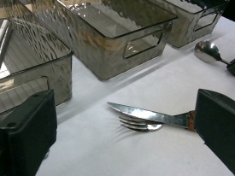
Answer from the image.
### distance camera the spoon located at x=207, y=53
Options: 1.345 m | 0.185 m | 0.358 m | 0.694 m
0.358 m

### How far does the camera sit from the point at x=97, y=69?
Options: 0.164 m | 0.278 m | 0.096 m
0.278 m

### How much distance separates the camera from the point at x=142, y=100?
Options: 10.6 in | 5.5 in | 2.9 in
10.6 in

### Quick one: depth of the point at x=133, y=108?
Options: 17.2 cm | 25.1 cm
25.1 cm

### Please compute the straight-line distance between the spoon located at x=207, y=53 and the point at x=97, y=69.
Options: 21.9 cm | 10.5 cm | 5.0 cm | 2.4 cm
21.9 cm

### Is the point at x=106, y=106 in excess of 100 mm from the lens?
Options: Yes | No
Yes

